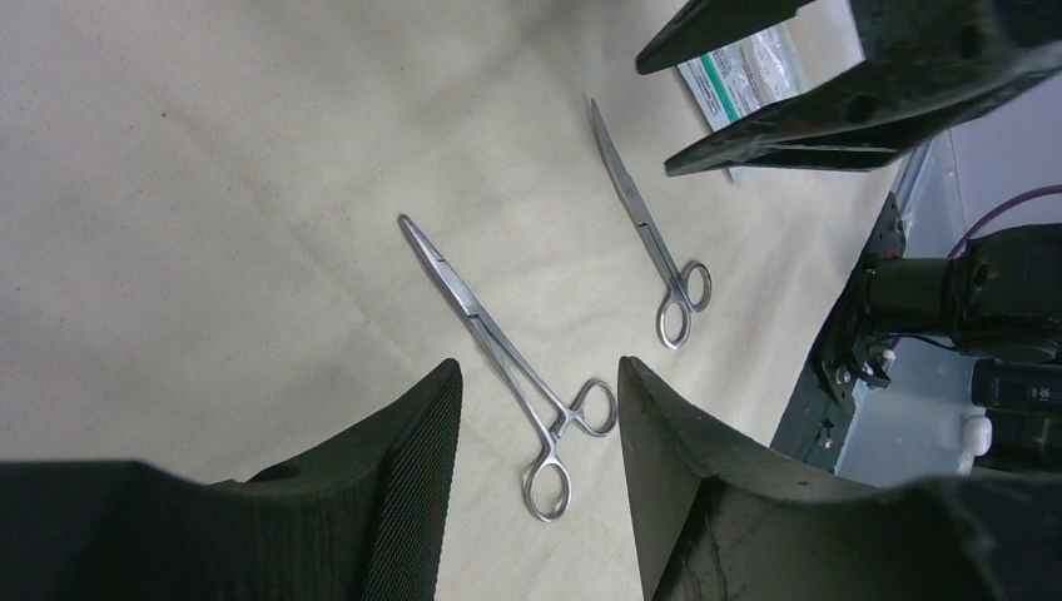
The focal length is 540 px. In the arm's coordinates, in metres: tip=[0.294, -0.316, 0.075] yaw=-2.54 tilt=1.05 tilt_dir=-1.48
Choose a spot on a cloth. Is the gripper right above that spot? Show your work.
Cloth: at (231, 130)
Spot straight below the gripper: (437, 353)
Offset right in the picture ≈ -0.067 m
Offset up in the picture ≈ 0.065 m
Picture right, in the arm's axes = (cos(yaw), sin(yaw)) = (cos(-2.54), sin(-2.54)) = (-0.824, -0.566)
Picture up, in the arm's axes = (-sin(yaw), cos(yaw)) = (0.566, -0.824)
Move = offset right × picture right + offset up × picture up = -0.067 × (-0.824, -0.566) + 0.065 × (0.566, -0.824) = (0.092, -0.016) m
Goal = tip + move = (0.294, -0.316) + (0.092, -0.016) = (0.386, -0.332) m
Distance to move = √(0.092² + (-0.016)²) = 0.093 m
Lined up (within 0.02 m)? 0.093 ≥ 0.02, so no
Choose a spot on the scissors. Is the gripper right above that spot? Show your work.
Scissors: at (489, 334)
Spot straight below the gripper: (437, 353)
Offset right in the picture ≈ 0.021 m
Offset up in the picture ≈ 0.006 m
Picture right, in the arm's axes = (cos(yaw), sin(yaw)) = (cos(-2.54), sin(-2.54)) = (-0.824, -0.566)
Picture up, in the arm's axes = (-sin(yaw), cos(yaw)) = (0.566, -0.824)
Move = offset right × picture right + offset up × picture up = 0.021 × (-0.824, -0.566) + 0.006 × (0.566, -0.824) = (-0.014, -0.017) m
Goal = tip + move = (0.294, -0.316) + (-0.014, -0.017) = (0.280, -0.333) m
Distance to move = √((-0.014)² + (-0.017)²) = 0.022 m
Lined up (within 0.02 m)? 0.022 ≥ 0.02, so no
